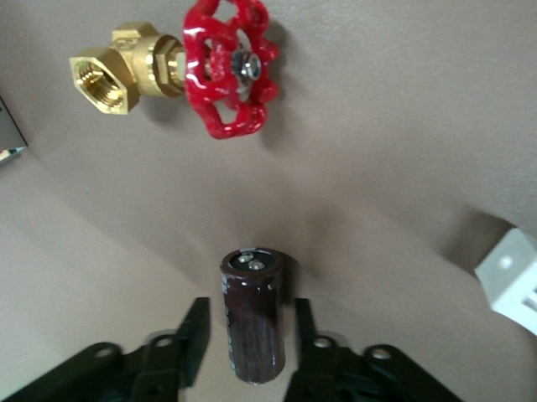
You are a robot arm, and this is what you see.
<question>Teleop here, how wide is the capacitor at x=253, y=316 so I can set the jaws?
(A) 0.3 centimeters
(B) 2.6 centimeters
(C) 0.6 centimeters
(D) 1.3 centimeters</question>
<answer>B</answer>
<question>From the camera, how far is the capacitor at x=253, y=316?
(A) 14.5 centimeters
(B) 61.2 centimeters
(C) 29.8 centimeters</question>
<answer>A</answer>
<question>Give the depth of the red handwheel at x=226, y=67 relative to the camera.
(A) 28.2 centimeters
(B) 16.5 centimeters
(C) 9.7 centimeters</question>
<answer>C</answer>
